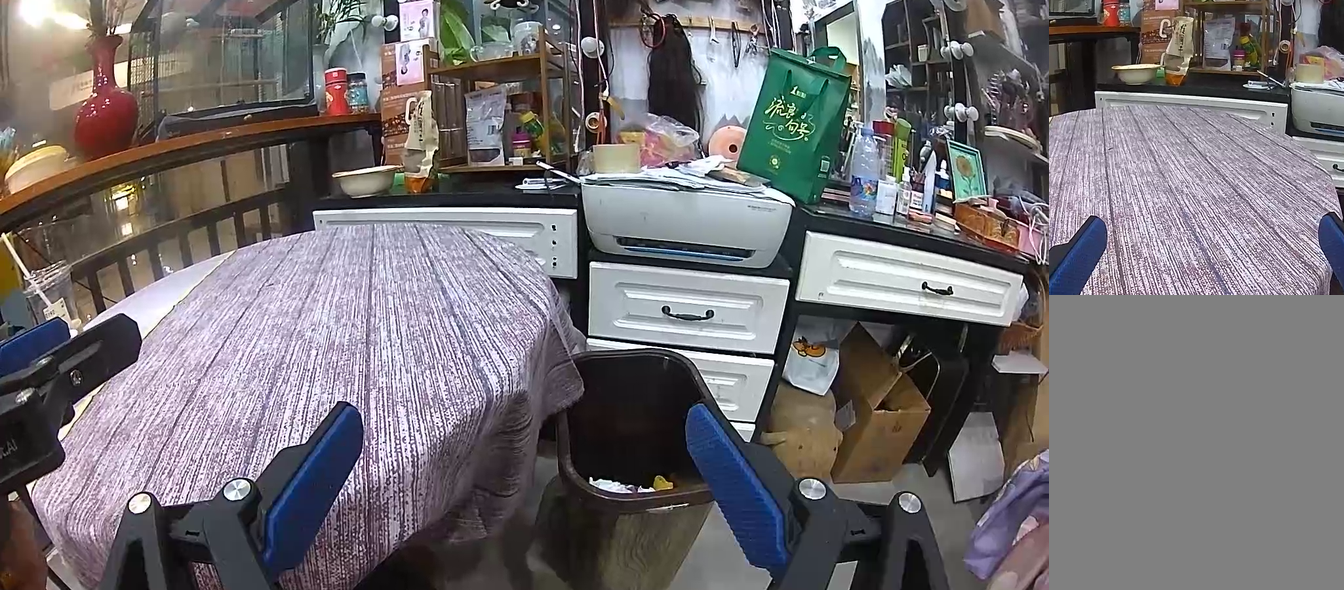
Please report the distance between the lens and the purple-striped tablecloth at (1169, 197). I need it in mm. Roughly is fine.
342 millimeters
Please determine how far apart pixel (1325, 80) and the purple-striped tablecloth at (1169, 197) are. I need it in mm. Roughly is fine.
777 millimeters
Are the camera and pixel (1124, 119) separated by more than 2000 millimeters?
No
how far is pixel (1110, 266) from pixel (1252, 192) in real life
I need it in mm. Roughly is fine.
208 millimeters
